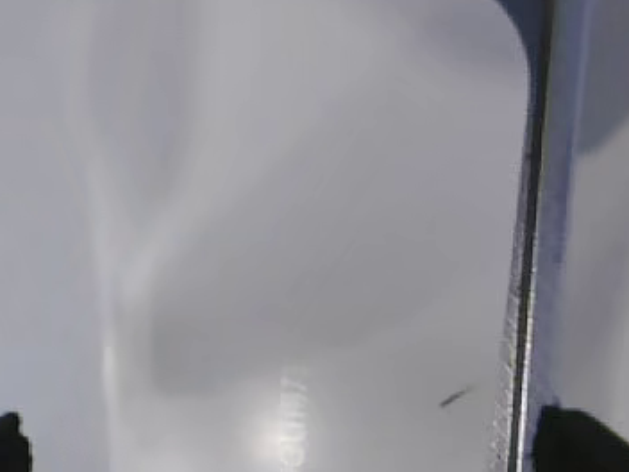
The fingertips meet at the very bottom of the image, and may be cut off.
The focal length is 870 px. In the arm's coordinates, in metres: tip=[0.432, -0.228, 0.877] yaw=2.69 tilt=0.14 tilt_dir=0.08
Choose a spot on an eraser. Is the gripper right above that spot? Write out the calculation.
Eraser: at (308, 247)
Going straight down, the gripper lands at: (286, 406)
Error right in the image ≈ 0.002 m
Error up in the image ≈ 0.025 m
Image right, in the arm's axes = (cos(yaw), sin(yaw)) = (cos(2.69), sin(2.69)) = (-0.900, 0.436)
Image up, in the arm's axes = (-sin(yaw), cos(yaw)) = (-0.436, -0.900)
Move = error right * image right + error up * image up = 0.002 * (-0.900, 0.436) + 0.025 * (-0.436, -0.900) = (-0.013, -0.022) m
Goal = tip + move = (0.432, -0.228) + (-0.013, -0.022) = (0.419, -0.250) m
Length of the move = sqrt((-0.013)^2 + (-0.022)^2) = 0.026 m
Lined up (within 0.02 m)? 0.026 >= 0.02, so no
